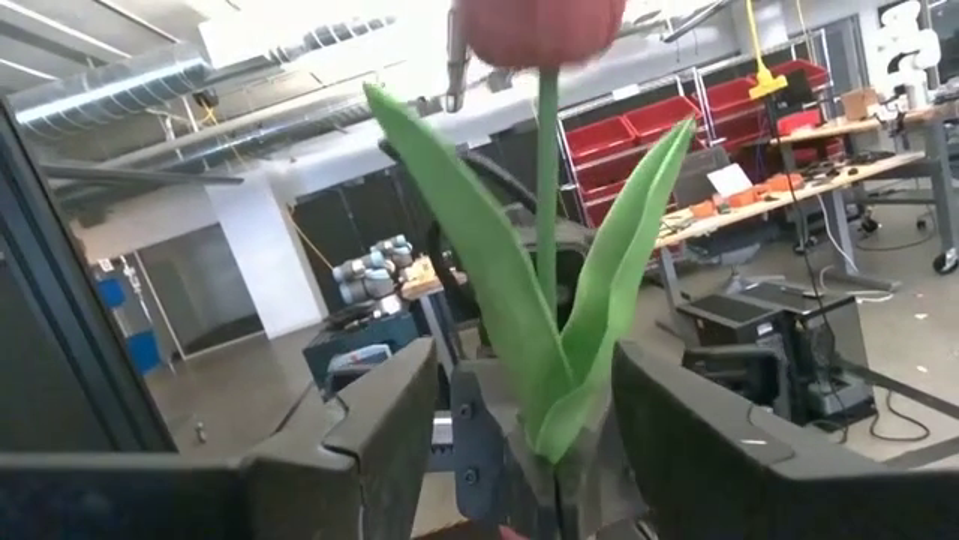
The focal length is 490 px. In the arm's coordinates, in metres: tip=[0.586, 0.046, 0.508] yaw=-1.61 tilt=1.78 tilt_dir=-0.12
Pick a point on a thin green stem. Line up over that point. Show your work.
Thin green stem: pixel (550, 89)
Spot straight below the gripper: (528, 355)
Error right in the image: about 0.026 m
Error up in the image: about 0.008 m
Image right, in the arm's axes = (cos(yaw), sin(yaw)) = (cos(-1.61), sin(-1.61)) = (-0.039, -0.999)
Image up, in the arm's axes = (-sin(yaw), cos(yaw)) = (0.999, -0.039)
Move = error right * image right + error up * image up = 0.026 * (-0.039, -0.999) + 0.008 * (0.999, -0.039) = (0.007, -0.026) m
Goal = tip + move = (0.586, 0.046) + (0.007, -0.026) = (0.593, 0.020) m
Distance to move = sqrt(0.007^2 + (-0.026)^2) = 0.027 m
Lined up to begin with (within 0.02 m)? 0.027 >= 0.02, so no
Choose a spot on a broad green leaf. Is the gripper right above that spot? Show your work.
Broad green leaf: pixel (520, 327)
Spot straight below the gripper: (528, 355)
Error right in the image: about 0.000 m
Error up in the image: about 0.002 m
Image right, in the arm's axes = (cos(yaw), sin(yaw)) = (cos(-1.61), sin(-1.61)) = (-0.039, -0.999)
Image up, in the arm's axes = (-sin(yaw), cos(yaw)) = (0.999, -0.039)
Move = error right * image right + error up * image up = 0.000 * (-0.039, -0.999) + 0.002 * (0.999, -0.039) = (0.002, 0.000) m
Goal = tip + move = (0.586, 0.046) + (0.002, 0.000) = (0.588, 0.046) m
Distance to move = sqrt(0.002^2 + 0.000^2) = 0.002 m
Lined up (within 0.02 m)? 0.002 < 0.02, so yes
